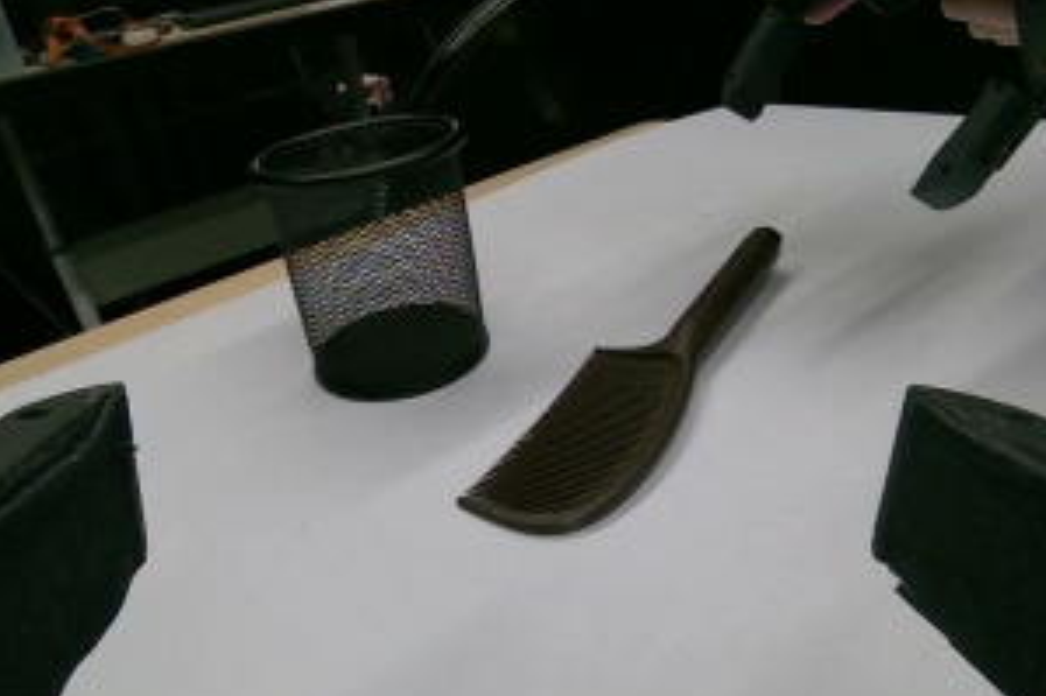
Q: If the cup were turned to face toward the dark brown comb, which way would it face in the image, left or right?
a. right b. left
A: a
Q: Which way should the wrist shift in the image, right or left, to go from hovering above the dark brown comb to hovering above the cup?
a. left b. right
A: a
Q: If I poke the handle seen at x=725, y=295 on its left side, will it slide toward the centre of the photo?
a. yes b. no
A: b
